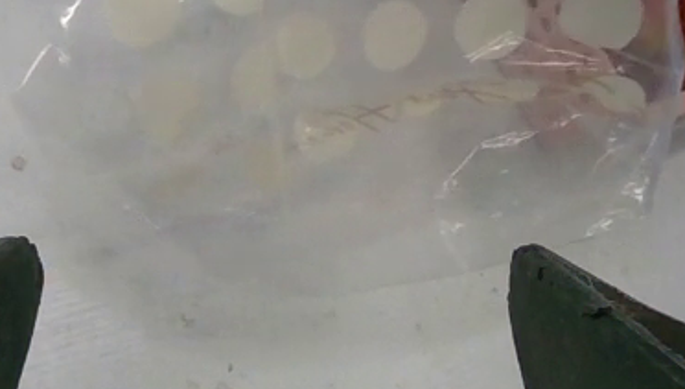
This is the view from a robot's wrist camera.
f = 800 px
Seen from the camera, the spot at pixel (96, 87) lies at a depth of 39 cm.
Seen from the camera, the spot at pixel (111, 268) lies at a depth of 37 cm.
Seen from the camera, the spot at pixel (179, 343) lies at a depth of 37 cm.
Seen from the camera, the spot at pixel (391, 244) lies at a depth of 42 cm.
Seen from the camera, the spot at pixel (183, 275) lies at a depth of 38 cm.
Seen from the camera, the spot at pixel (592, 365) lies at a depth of 11 cm.
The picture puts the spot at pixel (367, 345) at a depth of 40 cm.
